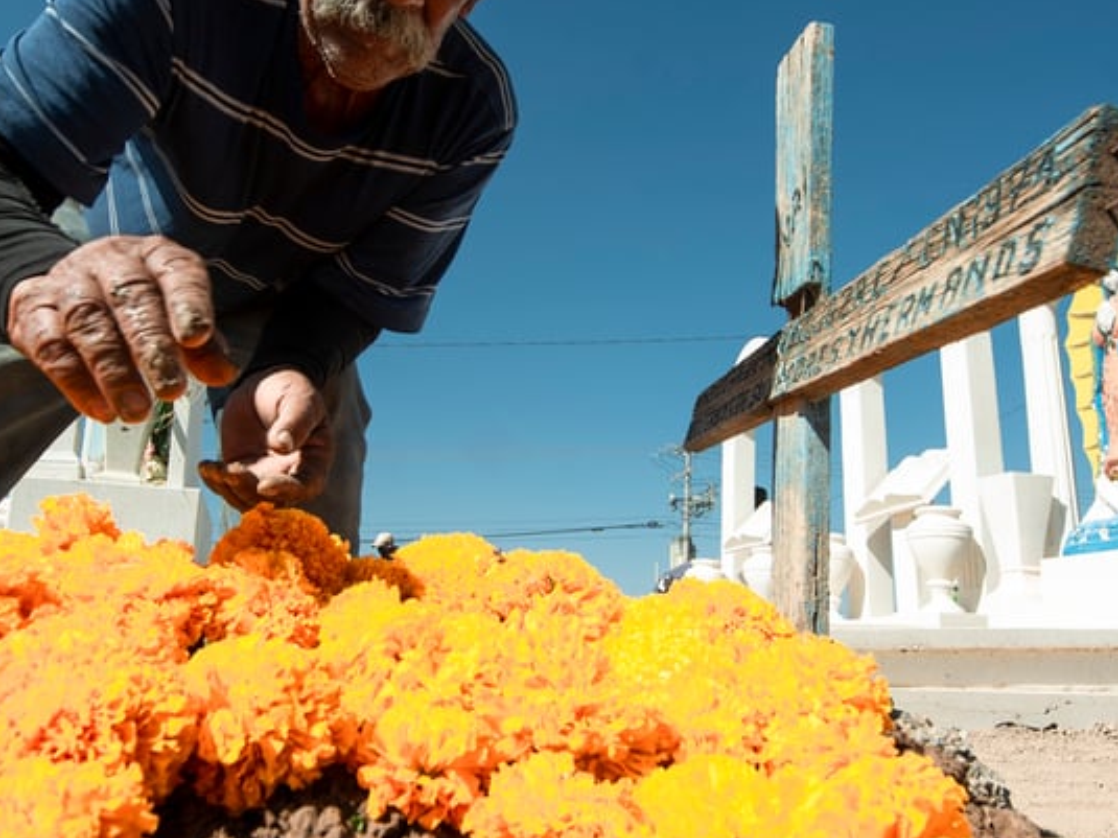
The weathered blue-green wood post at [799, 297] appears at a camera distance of 55 in.
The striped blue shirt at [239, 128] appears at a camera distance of 46 in.
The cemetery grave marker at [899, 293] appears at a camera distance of 44 in.
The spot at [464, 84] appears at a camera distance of 50 in.
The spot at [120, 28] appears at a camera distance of 41 in.
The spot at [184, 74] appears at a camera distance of 44 in.
